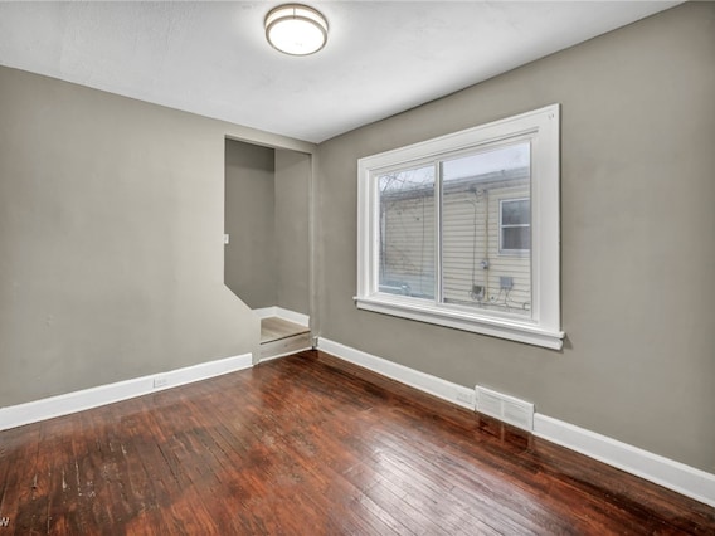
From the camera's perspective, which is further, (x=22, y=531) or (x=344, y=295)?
(x=344, y=295)

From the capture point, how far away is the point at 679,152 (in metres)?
1.91

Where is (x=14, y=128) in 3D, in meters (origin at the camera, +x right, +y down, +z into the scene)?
(-2.44, -0.99, 2.35)

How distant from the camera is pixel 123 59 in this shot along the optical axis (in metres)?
2.28

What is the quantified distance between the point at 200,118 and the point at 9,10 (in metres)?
1.52

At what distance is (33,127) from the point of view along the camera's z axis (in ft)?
7.94

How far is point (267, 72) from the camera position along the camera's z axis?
98.0 inches

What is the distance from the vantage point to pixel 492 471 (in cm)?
204

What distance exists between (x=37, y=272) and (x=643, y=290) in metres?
4.01

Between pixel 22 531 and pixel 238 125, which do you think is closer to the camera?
pixel 22 531

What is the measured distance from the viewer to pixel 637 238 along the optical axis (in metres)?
2.04

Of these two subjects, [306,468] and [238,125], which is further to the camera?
[238,125]

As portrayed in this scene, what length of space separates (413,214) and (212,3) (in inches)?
88.6

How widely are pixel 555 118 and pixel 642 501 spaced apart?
223cm

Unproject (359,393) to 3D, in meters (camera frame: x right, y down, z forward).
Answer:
(0.01, 1.11, 3.07)

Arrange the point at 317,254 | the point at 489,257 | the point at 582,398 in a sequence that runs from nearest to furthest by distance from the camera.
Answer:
the point at 582,398, the point at 489,257, the point at 317,254

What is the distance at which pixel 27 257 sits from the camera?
2.41 metres

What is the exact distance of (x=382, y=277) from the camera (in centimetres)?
372

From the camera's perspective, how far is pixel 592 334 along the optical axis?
7.27ft

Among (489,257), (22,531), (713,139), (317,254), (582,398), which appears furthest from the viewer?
(317,254)

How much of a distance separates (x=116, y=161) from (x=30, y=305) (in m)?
1.28

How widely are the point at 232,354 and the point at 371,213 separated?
2.07 meters

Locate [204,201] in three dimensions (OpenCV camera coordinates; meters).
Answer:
(-1.50, -0.65, 3.32)
